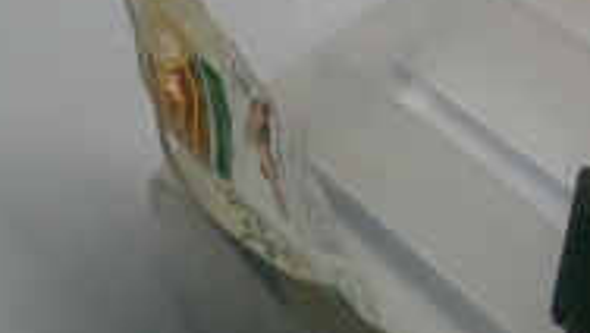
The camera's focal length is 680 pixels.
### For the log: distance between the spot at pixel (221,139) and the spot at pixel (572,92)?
Approx. 17.7 centimeters

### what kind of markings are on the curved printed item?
it has a curved green band, some orange-brown artwork and blurry small print on a pale background.

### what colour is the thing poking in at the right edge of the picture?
very dark, almost black

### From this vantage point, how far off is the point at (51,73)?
Approx. 30.6 centimeters

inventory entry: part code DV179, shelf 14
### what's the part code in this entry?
the part code is DV179.

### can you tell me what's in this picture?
a blurry close-up of a curved, printed packet or label next to some pale, see-through plastic-looking pieces, with something dark at the right edge.

